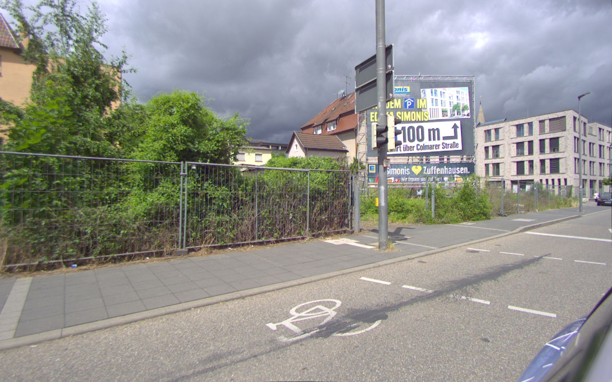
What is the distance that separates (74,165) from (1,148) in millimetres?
2288

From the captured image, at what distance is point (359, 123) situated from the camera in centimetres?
1762

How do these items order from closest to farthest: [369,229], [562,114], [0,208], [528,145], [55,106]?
1. [0,208]
2. [55,106]
3. [369,229]
4. [562,114]
5. [528,145]

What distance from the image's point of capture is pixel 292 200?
871cm

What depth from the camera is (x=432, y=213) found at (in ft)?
43.5

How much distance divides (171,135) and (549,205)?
2898 centimetres

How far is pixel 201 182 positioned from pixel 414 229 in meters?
7.43

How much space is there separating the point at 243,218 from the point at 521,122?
66.5 meters

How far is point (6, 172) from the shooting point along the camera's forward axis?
206 inches

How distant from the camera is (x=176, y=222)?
23.3 feet

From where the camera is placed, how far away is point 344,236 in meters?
9.44

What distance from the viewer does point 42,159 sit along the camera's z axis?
5.86 m

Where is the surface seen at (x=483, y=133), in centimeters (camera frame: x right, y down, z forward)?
(3676, -1044, 6403)

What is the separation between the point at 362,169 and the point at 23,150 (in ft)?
47.5

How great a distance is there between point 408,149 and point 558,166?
5152 cm

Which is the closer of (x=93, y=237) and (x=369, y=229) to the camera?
(x=93, y=237)

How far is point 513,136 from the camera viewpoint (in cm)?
5903

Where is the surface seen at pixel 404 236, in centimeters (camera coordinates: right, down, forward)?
(309, 142, 948)

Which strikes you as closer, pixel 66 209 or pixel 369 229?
pixel 66 209

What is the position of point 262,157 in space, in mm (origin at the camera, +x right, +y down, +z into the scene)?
(-6692, -4998, 54040)

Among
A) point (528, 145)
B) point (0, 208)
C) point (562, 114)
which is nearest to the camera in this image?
point (0, 208)

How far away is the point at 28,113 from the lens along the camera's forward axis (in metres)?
6.14

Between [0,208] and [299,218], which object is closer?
[0,208]
